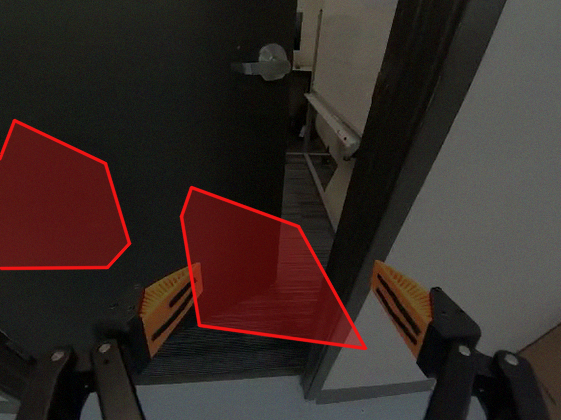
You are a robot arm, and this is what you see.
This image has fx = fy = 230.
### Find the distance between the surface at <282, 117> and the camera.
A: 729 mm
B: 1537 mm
A: 729 mm

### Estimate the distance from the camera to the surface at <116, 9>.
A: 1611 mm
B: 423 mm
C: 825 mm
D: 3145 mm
B: 423 mm

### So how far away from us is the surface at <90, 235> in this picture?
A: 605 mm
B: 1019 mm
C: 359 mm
A: 605 mm

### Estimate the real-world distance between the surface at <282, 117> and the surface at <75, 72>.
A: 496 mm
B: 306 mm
A: 496 mm

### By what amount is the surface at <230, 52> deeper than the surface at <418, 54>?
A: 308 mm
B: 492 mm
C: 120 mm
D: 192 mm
A: 308 mm

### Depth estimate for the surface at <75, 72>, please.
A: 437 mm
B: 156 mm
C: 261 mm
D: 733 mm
A: 437 mm

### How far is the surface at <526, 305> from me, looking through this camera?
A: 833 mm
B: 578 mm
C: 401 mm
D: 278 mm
B: 578 mm

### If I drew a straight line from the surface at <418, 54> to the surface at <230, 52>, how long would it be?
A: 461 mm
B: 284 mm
A: 461 mm

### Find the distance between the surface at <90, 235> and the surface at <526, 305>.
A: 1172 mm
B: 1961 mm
A: 1172 mm

